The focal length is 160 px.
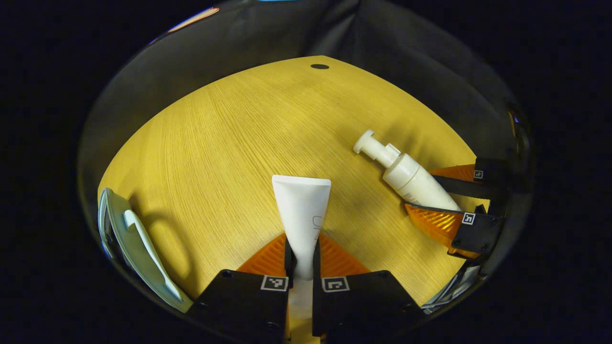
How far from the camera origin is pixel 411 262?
133mm

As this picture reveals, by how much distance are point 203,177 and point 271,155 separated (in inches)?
4.13

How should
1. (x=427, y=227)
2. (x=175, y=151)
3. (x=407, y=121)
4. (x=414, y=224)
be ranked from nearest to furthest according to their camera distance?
1. (x=427, y=227)
2. (x=414, y=224)
3. (x=175, y=151)
4. (x=407, y=121)

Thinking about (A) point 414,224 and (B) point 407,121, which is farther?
(B) point 407,121

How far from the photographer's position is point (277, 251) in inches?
4.25

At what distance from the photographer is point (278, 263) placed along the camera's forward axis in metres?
0.090

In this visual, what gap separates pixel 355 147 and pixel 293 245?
5.79 inches

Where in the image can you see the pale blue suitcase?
(138,253)

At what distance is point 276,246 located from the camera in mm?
115

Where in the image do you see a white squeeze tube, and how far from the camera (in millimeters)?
[301, 215], 122 millimeters

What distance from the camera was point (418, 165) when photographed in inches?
5.76

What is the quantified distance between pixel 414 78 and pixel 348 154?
51.6cm

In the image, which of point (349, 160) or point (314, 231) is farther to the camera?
point (349, 160)

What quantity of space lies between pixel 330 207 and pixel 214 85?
0.471 metres

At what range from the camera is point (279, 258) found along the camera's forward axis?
0.098 metres

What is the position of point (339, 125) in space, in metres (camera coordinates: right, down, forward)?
(0.055, -0.091, 0.231)

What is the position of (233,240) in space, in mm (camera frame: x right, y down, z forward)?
(-82, 85, 146)

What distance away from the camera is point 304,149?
0.674ft

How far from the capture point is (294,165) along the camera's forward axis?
0.193 meters
